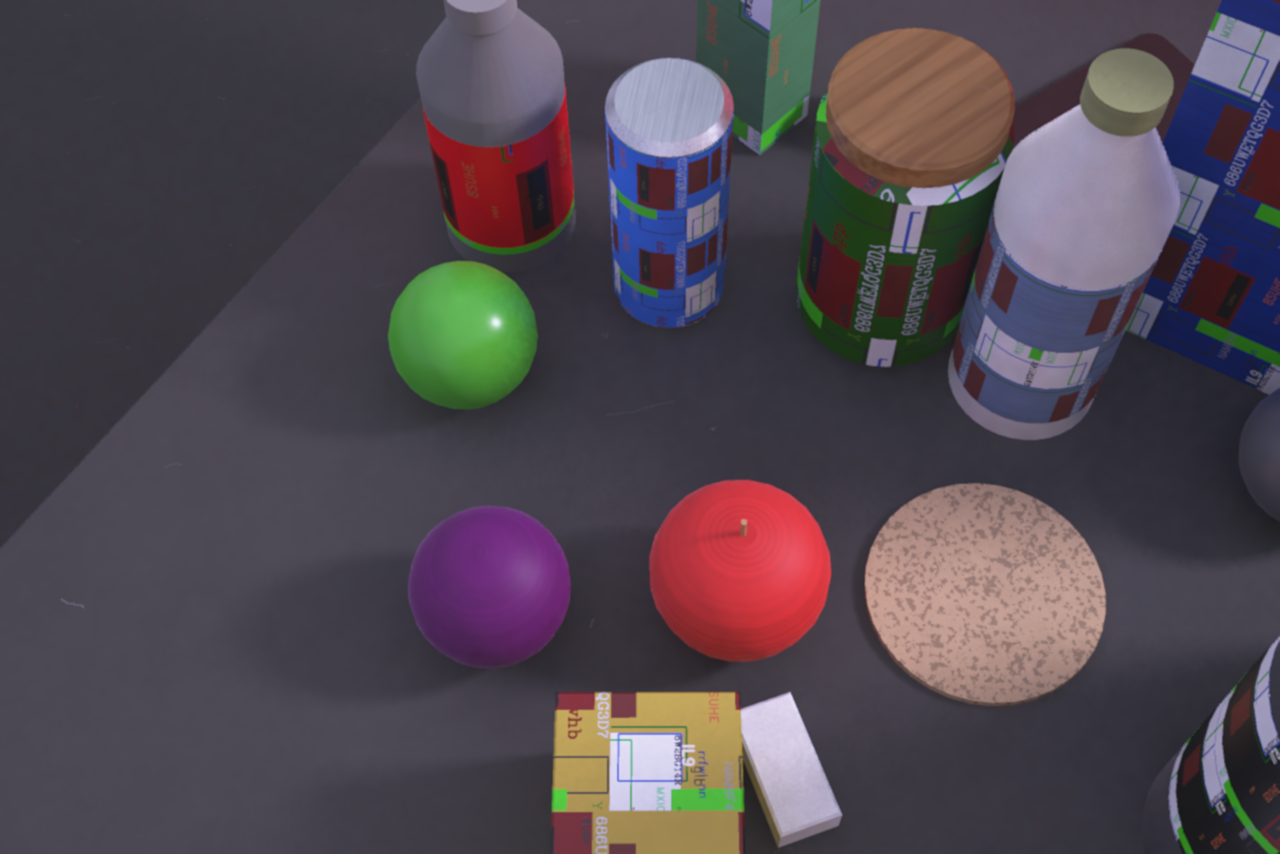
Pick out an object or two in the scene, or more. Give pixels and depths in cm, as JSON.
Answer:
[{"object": "coaster", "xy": [984, 594], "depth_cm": 68.0}]

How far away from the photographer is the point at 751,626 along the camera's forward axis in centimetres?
62.3

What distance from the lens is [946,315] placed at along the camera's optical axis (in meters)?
0.712

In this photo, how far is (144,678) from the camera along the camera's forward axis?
67.2 cm

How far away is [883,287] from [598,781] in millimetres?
248

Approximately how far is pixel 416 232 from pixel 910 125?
271 mm

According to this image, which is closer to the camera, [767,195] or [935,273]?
[935,273]

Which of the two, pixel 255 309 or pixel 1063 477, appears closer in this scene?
pixel 1063 477

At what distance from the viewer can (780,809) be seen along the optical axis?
0.622m

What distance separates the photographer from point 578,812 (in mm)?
569

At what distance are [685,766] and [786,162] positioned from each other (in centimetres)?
34.8

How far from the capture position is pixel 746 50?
0.753 meters

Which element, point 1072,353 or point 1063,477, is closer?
point 1072,353

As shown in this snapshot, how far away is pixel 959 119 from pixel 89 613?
0.421m

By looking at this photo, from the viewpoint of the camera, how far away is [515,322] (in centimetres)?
69.4

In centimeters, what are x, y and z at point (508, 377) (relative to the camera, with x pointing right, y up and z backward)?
(-5.8, 2.2, -69.9)

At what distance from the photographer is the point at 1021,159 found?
24.11 inches

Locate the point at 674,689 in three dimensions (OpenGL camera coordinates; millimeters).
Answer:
(14, -110, -666)
